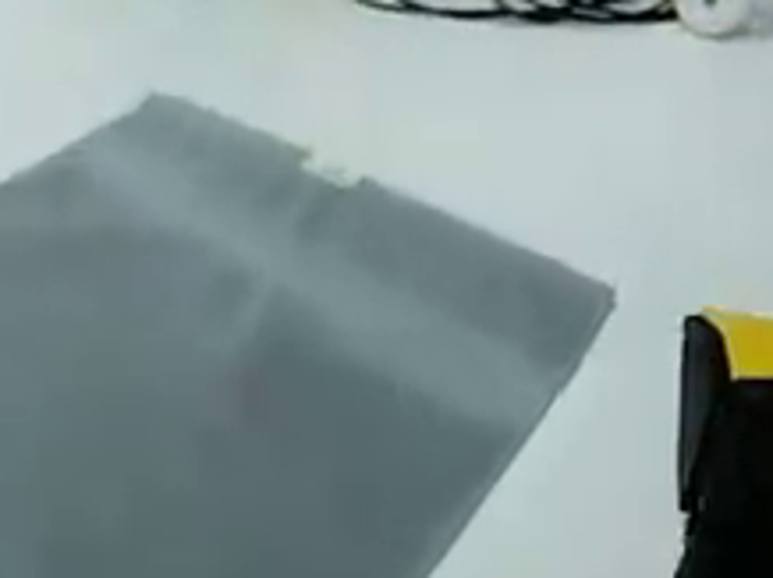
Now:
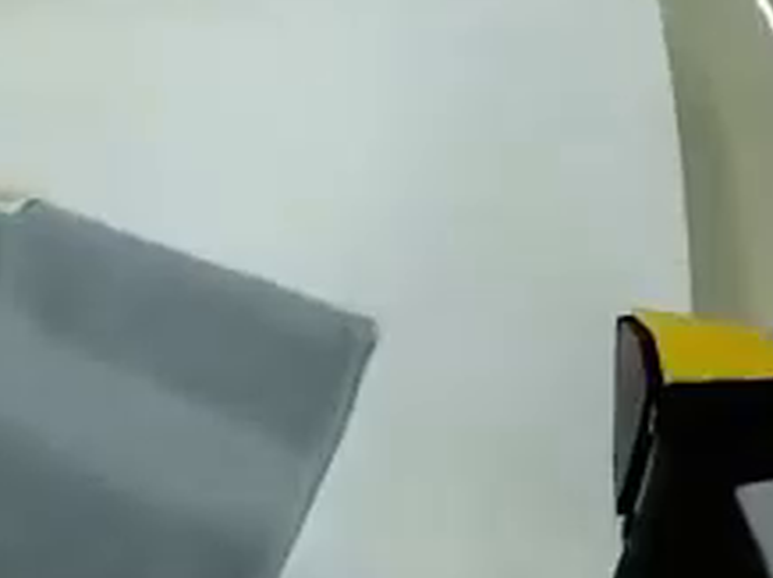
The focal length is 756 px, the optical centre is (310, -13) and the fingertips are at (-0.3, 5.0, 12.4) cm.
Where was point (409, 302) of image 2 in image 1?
[643, 278]
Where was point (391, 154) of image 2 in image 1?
[647, 174]
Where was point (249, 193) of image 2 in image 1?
[535, 190]
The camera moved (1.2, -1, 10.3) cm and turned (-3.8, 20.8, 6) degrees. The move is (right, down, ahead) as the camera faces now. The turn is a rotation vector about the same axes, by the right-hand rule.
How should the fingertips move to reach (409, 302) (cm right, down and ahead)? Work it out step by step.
In image 1: (643, 278)
Lens distortion: too large to triangulate
Depth ≈ 26.7 cm
Right of the camera ≈ 3.8 cm
Down from the camera ≈ 11.9 cm
Offset = (right, down, depth) - fingertips = (3.8, 11.9, 26.7) - (-0.3, 5.0, 12.4) = (4.1, 6.9, 14.3) cm
Between the fingers? no
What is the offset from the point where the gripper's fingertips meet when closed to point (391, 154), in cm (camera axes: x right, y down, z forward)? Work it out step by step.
In image 1: (647, 174)
Lens distortion: too large to triangulate
Depth ≈ 34.6 cm
Right of the camera ≈ 3.8 cm
Down from the camera ≈ 7.8 cm
Offset = (right, down, depth) - fingertips = (3.8, 7.8, 34.6) - (-0.3, 5.0, 12.4) = (4.1, 2.8, 22.2) cm
Between the fingers? no
